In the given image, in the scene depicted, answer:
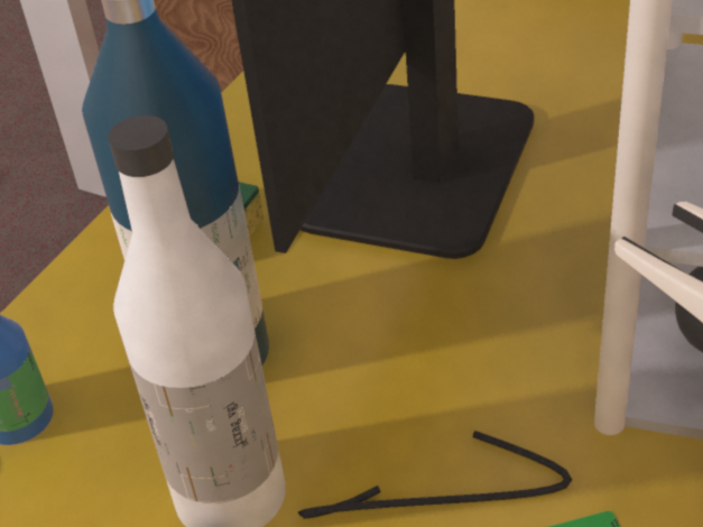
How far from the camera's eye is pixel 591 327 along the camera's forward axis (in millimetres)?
875

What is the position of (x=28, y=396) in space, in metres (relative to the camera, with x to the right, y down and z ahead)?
(-0.228, 0.094, 0.820)

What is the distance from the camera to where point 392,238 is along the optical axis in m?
0.95

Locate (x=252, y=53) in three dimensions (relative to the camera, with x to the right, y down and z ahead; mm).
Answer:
(-56, -119, 659)

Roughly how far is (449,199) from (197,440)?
37.7cm

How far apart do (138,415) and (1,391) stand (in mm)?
100

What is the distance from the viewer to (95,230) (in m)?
1.01

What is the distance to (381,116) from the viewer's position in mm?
1085

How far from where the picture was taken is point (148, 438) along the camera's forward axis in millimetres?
832

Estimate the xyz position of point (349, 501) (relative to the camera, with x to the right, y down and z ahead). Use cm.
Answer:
(-0.1, 15.8, 77.0)

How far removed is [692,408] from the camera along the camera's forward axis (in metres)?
0.80

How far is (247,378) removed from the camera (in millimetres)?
684

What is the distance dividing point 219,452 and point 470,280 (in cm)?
29.9

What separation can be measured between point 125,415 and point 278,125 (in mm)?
269

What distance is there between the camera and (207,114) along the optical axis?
717mm

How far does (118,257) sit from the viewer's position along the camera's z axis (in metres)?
0.98
